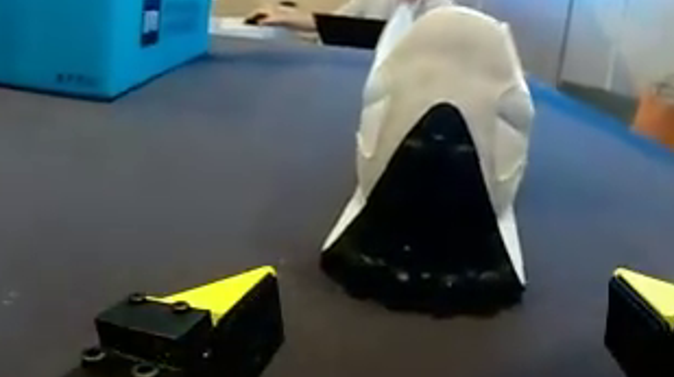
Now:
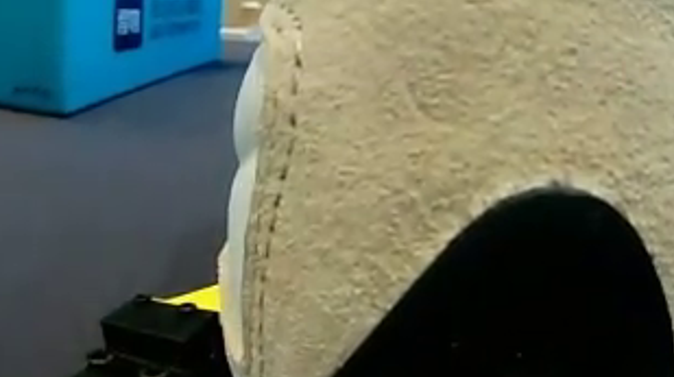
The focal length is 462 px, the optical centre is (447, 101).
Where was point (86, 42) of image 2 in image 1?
[124, 39]
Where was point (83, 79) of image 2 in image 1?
[121, 70]
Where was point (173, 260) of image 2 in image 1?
[258, 191]
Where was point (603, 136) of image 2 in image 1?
[503, 105]
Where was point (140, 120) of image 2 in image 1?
[174, 104]
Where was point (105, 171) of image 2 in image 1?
[172, 140]
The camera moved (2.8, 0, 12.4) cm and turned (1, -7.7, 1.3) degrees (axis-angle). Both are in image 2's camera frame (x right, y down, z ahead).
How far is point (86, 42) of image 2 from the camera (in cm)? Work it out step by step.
Same point in image 1: (124, 39)
Lens distortion: too large to triangulate
Estimated depth ≈ 29.6 cm
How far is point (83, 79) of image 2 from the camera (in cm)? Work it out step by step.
Same point in image 1: (121, 70)
Lens distortion: too large to triangulate
Estimated depth ≈ 29.7 cm
